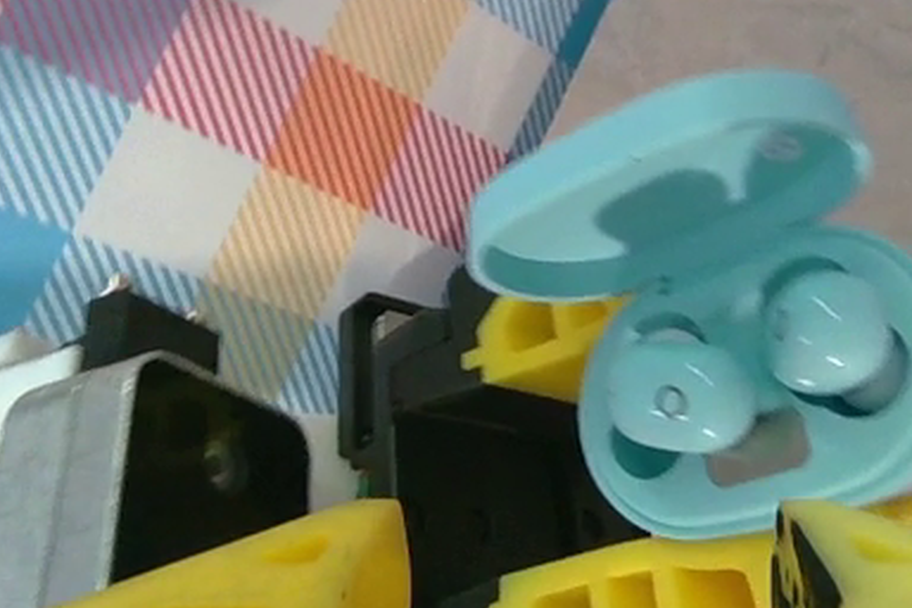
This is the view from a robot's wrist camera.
### Which side of the pale blue case at (687, 198) do I nudge, left or right, so it ends up closer to the middle of the image?
right

### The pale blue earbud at (682, 395) would end up on which side, right or left, if the picture were turned through 180°?
left

